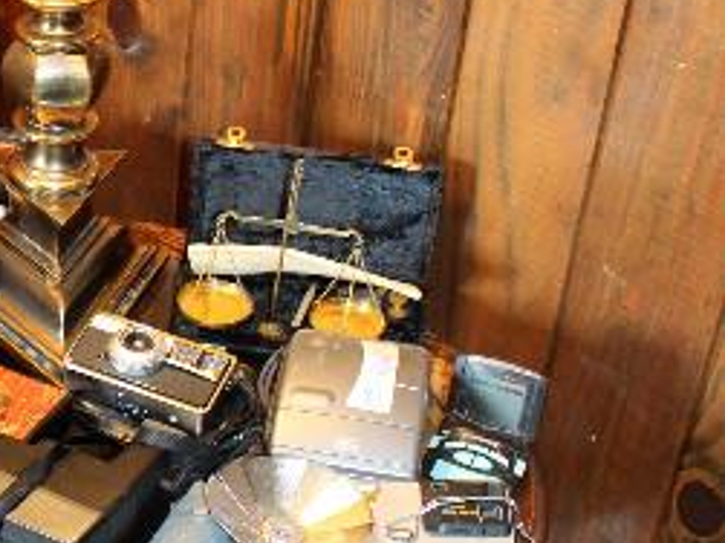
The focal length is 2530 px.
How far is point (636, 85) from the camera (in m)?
1.937
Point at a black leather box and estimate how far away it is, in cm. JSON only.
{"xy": [319, 203], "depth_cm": 199.4}
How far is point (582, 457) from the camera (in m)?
2.113
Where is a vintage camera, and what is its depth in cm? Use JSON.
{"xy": [148, 371], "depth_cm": 188.1}
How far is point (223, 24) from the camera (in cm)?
213.5
